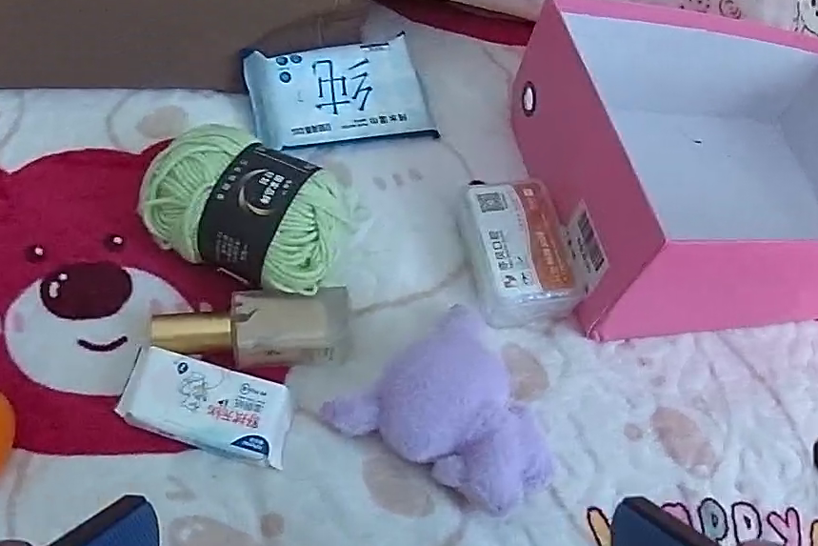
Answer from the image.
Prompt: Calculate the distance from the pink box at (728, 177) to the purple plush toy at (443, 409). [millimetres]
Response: 341 millimetres

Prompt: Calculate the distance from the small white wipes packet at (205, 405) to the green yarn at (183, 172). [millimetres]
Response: 126 millimetres

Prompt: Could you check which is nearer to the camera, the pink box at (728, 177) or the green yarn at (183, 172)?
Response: the green yarn

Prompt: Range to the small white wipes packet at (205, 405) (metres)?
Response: 0.36 metres

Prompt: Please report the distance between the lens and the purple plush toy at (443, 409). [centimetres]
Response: 36 centimetres

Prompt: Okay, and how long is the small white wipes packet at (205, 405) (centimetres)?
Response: 9 centimetres

